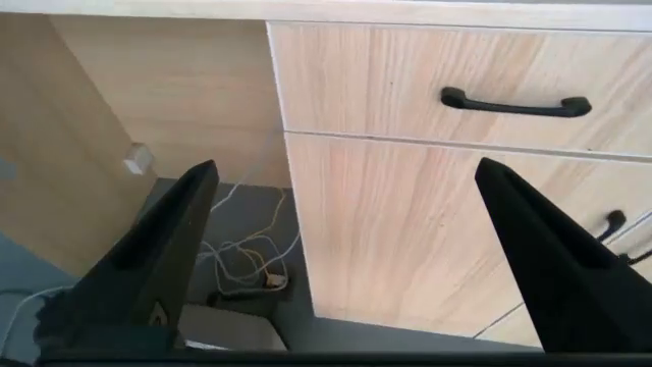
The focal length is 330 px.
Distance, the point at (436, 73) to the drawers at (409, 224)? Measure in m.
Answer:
0.253 meters
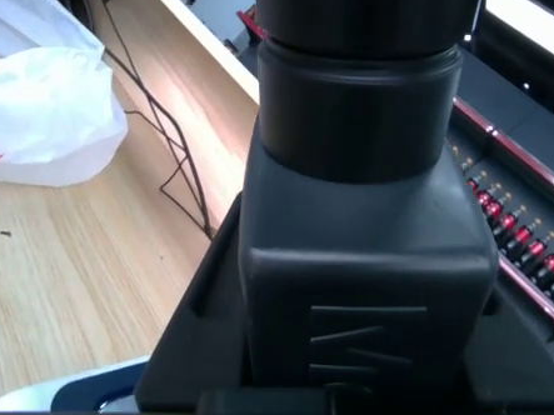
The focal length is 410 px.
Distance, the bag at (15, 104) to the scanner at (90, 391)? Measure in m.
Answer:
0.180 meters
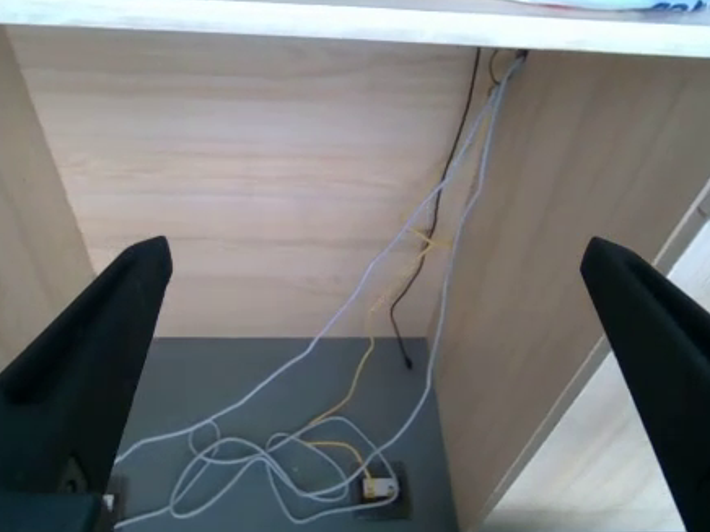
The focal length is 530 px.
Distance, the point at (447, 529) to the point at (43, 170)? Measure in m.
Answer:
0.956 meters
